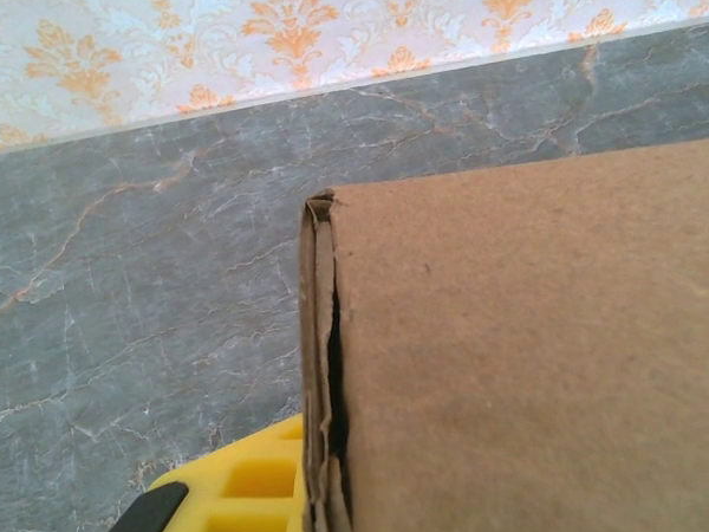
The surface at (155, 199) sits 0.276 m from the camera.
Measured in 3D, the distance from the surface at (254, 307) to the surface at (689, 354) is 0.200 m.
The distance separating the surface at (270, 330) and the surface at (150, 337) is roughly 0.062 m.
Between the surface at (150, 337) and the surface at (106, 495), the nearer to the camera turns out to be the surface at (106, 495).
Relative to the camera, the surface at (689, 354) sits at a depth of 0.060 m.
